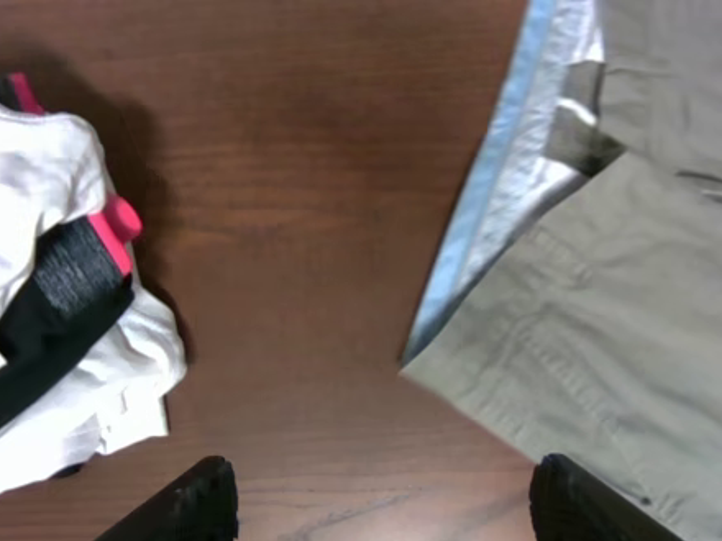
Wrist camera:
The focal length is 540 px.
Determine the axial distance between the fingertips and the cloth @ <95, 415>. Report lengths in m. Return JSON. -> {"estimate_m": 0.175}
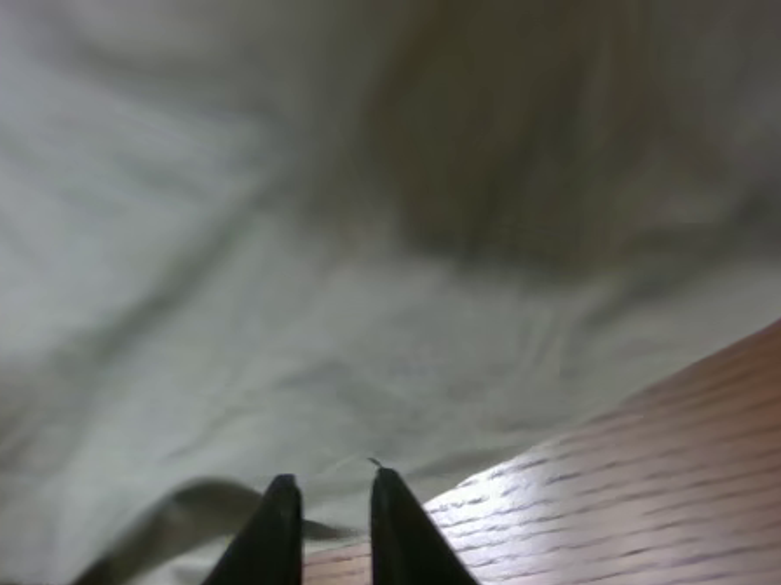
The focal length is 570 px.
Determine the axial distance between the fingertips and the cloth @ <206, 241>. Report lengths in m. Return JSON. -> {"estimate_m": 0.078}
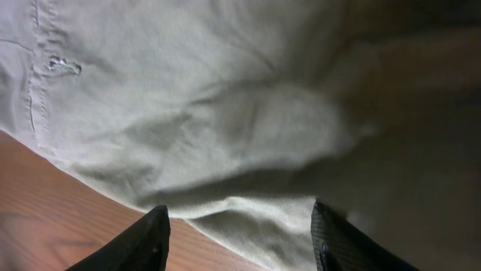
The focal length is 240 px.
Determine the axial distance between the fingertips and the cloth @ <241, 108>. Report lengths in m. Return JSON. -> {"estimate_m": 0.044}
